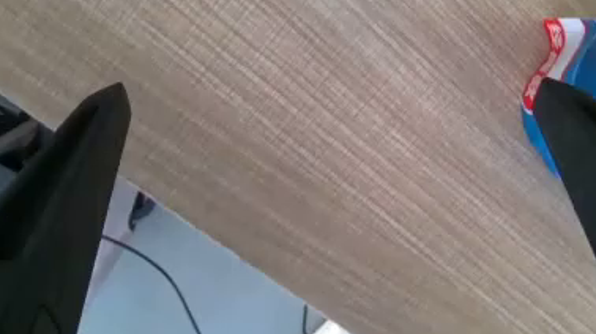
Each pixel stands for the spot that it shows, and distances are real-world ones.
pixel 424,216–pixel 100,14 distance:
186 mm
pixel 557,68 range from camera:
229 mm
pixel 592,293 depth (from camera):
304 mm
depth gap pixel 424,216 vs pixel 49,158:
180 mm
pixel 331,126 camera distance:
248 mm
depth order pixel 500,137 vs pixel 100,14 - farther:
pixel 500,137
